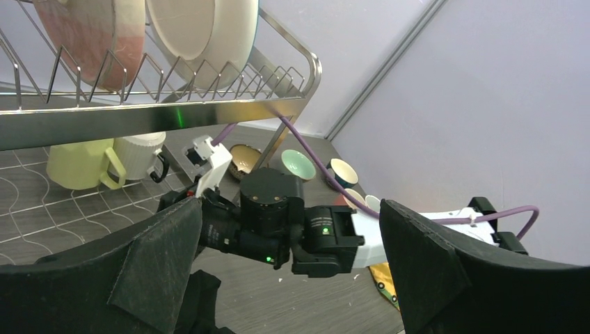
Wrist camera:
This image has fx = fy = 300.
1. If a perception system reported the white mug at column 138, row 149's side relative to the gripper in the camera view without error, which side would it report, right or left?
Left.
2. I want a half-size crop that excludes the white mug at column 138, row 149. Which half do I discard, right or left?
Left.
